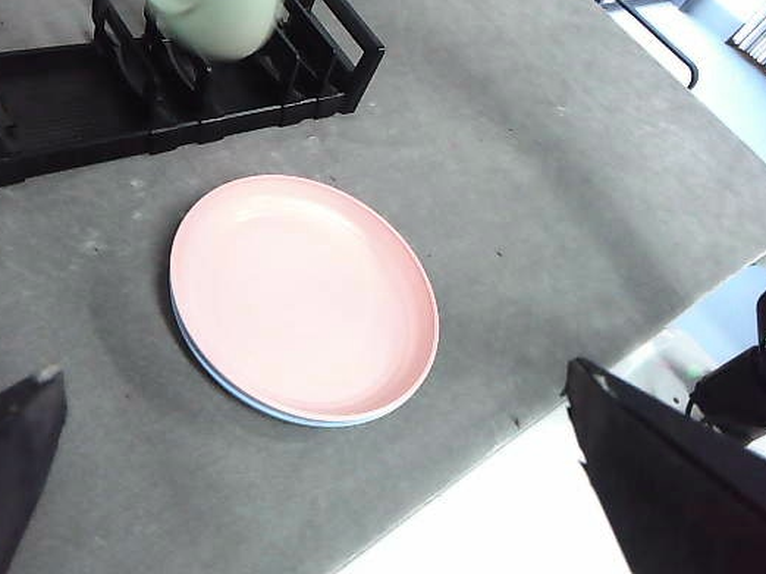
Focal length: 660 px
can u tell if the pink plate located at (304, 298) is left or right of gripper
Left.

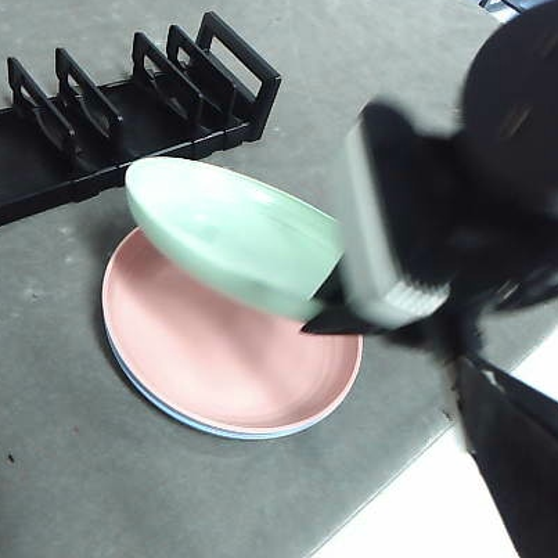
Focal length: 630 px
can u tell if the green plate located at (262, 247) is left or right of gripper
Right.

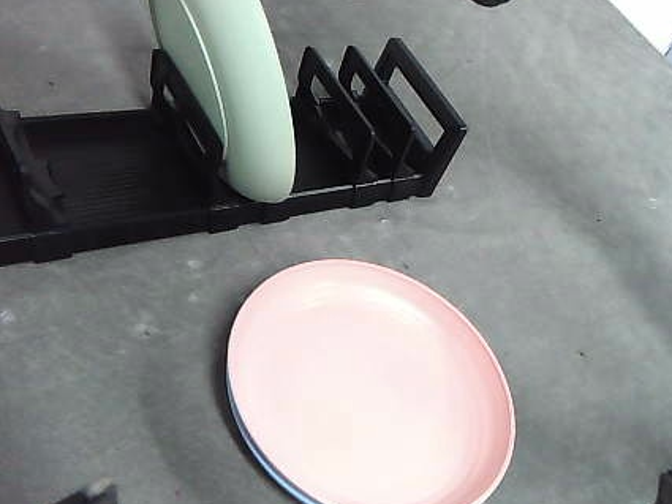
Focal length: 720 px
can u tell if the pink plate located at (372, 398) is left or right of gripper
Left.

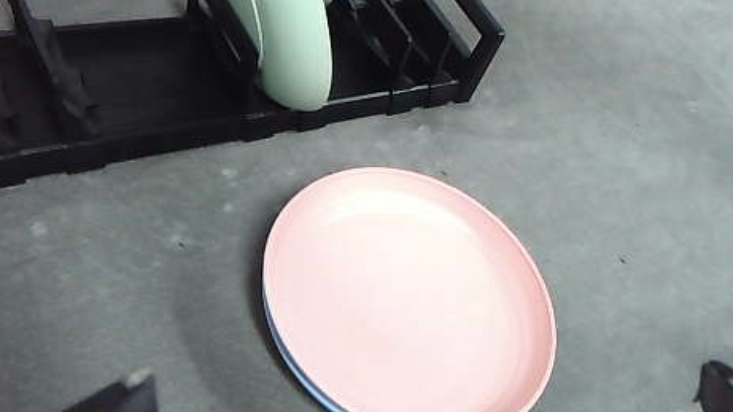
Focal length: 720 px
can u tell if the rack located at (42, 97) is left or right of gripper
Left.

